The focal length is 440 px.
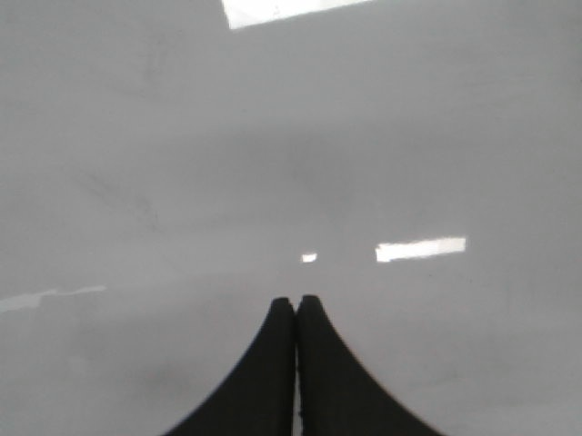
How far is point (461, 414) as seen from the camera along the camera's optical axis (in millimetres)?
169

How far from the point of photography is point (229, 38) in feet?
0.579

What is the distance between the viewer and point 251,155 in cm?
17.5

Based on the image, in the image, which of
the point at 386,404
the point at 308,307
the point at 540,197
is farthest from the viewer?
the point at 540,197

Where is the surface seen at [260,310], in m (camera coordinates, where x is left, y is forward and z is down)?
(0.013, 0.176, 0.040)

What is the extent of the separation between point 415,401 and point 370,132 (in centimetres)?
10.4

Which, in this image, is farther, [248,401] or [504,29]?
[504,29]

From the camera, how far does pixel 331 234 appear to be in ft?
0.566

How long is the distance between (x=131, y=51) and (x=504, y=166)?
15.2 cm

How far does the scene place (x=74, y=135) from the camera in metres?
0.183

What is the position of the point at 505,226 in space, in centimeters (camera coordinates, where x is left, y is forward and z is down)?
(-7.8, 16.6, 0.7)

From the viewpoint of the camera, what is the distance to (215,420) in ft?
0.213

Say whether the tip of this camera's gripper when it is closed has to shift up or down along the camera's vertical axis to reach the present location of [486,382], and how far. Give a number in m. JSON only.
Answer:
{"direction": "down", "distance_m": 0.033}

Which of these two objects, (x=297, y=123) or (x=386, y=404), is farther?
(x=297, y=123)

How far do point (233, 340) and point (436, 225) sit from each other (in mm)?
91

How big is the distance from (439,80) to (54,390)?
19.7 cm

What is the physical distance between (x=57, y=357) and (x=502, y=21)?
21.8cm

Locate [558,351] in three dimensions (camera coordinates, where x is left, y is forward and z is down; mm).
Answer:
(-97, 165, 52)

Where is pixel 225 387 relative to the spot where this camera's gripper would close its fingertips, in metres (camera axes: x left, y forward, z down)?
(0.012, -0.042, -0.002)

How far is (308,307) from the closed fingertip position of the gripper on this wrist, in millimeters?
15

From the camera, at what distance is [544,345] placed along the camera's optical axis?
0.166 m

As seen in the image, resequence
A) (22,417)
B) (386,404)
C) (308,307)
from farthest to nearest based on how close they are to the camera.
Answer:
(22,417) > (308,307) > (386,404)

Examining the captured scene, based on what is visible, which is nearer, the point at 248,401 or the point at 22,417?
the point at 248,401

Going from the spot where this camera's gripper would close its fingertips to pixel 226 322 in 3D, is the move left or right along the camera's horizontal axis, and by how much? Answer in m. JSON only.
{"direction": "left", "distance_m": 0.028}

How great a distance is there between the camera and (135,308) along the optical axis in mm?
181

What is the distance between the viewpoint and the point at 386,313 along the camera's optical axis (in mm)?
171

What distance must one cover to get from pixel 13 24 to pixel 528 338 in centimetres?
23.9
